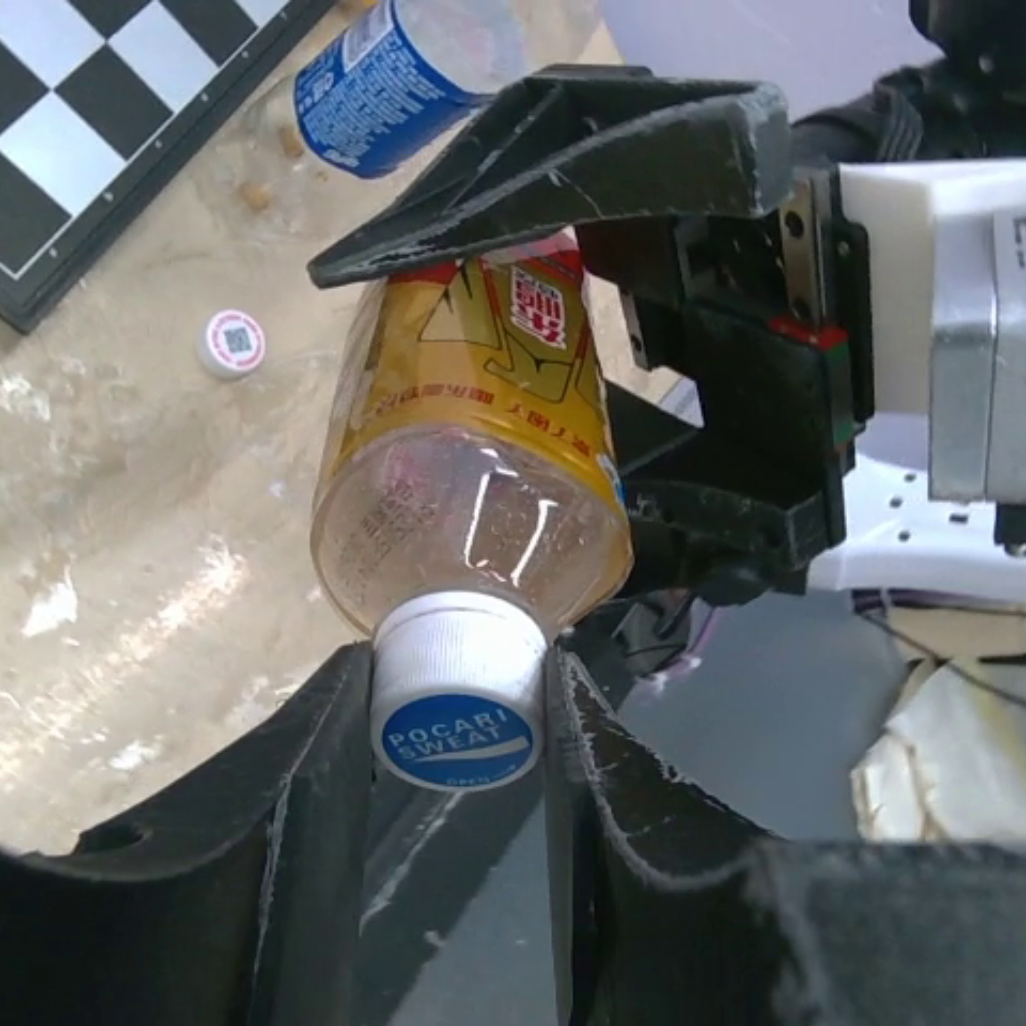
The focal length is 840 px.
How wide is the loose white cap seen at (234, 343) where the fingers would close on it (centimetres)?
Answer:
The loose white cap seen at (234, 343): about 2.8cm.
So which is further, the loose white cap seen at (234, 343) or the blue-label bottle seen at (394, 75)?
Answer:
Looks like the loose white cap.
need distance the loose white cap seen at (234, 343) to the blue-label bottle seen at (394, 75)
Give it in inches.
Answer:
approx 5.4in
